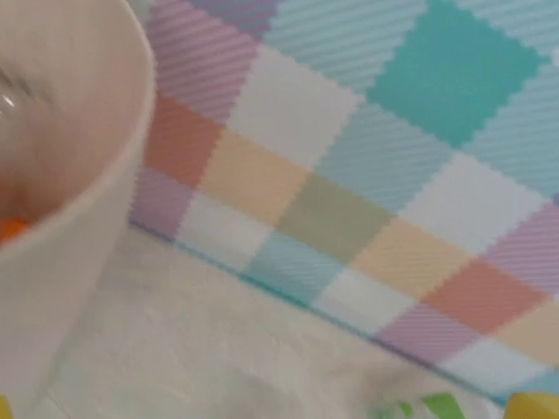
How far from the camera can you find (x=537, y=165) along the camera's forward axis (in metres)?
0.386

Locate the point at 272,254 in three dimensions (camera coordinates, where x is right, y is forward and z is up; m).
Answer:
(-0.008, 0.527, -0.049)

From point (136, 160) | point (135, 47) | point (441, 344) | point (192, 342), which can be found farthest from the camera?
point (441, 344)

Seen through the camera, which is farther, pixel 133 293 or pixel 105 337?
pixel 133 293

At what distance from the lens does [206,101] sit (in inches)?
16.42

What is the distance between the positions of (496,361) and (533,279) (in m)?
0.143

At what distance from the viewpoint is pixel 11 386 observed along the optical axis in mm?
238

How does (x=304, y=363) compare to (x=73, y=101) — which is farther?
(x=304, y=363)

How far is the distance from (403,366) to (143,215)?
0.345m

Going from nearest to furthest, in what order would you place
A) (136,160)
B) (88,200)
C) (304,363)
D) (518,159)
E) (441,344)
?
1. (88,200)
2. (136,160)
3. (518,159)
4. (304,363)
5. (441,344)

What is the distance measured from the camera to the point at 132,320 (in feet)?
1.509

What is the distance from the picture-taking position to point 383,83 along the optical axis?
1.216ft

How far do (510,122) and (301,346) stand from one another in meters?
0.300

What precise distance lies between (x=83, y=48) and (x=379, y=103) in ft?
0.706

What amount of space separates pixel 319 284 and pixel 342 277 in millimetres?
31

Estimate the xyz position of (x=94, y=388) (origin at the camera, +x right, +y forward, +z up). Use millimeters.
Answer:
(-161, 407, -156)

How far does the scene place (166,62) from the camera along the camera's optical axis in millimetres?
400

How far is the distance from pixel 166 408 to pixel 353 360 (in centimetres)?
21.8

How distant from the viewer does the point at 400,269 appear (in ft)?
1.633

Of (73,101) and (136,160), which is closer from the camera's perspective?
(136,160)

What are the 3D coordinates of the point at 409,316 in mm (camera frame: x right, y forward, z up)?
(144, 543, -119)

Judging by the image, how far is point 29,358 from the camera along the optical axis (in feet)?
0.738

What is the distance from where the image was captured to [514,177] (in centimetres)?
39.7
